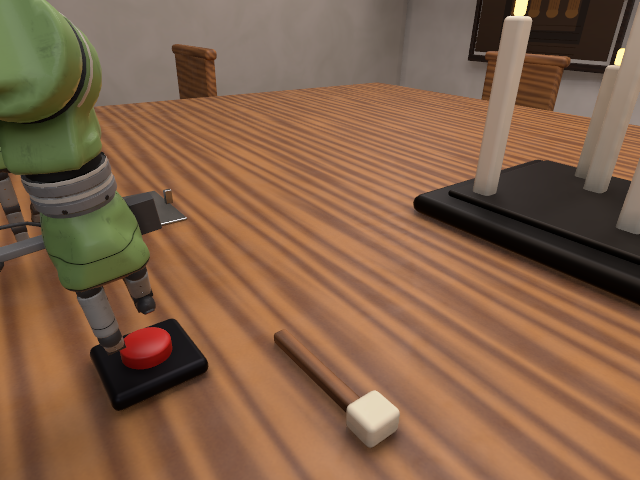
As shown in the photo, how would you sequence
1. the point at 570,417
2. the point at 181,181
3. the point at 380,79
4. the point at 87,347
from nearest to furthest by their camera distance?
1. the point at 570,417
2. the point at 87,347
3. the point at 181,181
4. the point at 380,79

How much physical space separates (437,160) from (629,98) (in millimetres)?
500

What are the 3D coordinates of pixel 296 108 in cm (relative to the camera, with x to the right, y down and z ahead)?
(-10.1, -56.3, 189.8)

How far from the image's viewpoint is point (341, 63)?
3997mm

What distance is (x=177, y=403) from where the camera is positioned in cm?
44.5

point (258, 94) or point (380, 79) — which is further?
point (380, 79)

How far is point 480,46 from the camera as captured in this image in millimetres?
3644

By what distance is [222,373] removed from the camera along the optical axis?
48.4 cm

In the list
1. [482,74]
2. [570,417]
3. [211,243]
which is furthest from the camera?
[482,74]

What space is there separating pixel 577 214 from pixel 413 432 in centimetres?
55.2

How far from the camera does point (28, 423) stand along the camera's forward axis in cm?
42.0

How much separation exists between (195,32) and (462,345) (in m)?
3.225

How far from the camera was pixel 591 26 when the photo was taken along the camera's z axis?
298.5 cm

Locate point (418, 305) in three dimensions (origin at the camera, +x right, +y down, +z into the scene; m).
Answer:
(0.135, 0.090, 0.606)

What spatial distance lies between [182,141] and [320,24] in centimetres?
282.7

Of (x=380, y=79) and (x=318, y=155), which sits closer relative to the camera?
(x=318, y=155)

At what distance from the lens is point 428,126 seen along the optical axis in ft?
5.349

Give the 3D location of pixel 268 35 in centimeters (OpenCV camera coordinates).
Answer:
(-40.3, -160.2, 347.5)

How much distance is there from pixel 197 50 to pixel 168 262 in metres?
1.715

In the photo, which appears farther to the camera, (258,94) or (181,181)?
(258,94)

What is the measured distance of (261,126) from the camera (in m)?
1.574

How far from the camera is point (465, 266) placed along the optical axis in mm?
705

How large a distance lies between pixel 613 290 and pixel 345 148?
85.4 cm
